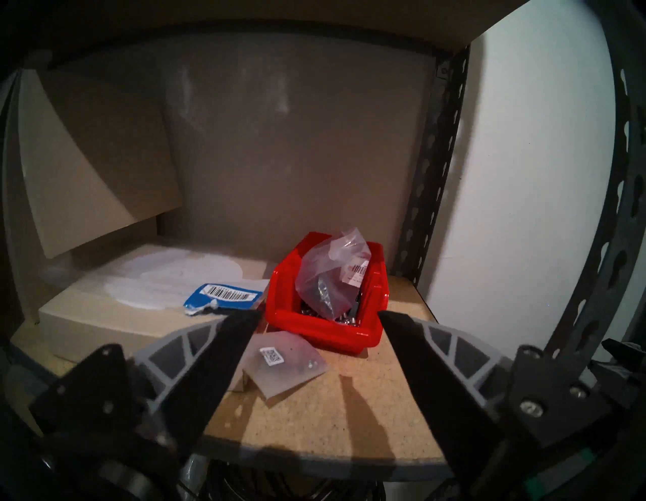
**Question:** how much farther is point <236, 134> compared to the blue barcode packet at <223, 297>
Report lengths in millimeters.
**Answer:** 182 millimetres

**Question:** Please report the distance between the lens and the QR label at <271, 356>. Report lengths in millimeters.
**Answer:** 172 millimetres

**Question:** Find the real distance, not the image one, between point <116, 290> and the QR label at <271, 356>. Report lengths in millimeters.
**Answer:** 154 millimetres

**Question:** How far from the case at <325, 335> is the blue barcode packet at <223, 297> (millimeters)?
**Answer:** 94 millimetres

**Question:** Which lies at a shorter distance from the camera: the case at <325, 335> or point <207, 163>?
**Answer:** the case at <325, 335>

